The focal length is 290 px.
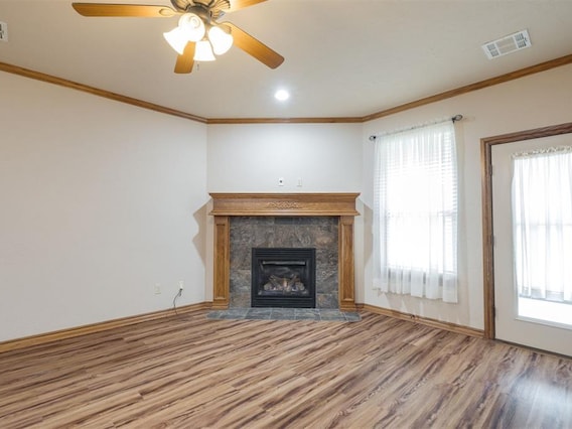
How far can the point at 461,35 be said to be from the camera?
7.72 feet

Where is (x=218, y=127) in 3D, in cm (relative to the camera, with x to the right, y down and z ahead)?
(-98, -126, 423)

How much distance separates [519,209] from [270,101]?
2.91m

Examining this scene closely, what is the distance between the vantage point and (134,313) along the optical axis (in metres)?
3.51

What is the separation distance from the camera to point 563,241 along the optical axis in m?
2.68

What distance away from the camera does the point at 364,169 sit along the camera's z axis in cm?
416

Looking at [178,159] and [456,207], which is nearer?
[456,207]

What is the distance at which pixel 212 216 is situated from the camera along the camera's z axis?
4.12 meters

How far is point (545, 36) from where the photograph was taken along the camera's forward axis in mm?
2376

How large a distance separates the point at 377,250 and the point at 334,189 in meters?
1.00

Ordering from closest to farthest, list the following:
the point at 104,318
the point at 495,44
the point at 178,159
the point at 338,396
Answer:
1. the point at 338,396
2. the point at 495,44
3. the point at 104,318
4. the point at 178,159

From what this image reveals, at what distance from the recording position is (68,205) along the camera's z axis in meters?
3.09

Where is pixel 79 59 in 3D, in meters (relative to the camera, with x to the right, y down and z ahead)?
(-1.90, -1.42, 2.67)

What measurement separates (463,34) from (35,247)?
430 centimetres

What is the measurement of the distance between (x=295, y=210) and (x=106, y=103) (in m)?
2.60

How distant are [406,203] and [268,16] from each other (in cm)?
258

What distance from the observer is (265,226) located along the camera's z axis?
13.7 feet

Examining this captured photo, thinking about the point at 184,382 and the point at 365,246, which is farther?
the point at 365,246

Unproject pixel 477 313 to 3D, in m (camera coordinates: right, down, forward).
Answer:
(2.06, 1.06, 3.18)

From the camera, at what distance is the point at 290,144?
4181 millimetres

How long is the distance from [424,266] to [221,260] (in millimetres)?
2618

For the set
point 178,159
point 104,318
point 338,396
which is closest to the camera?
point 338,396

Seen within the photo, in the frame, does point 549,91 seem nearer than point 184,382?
No
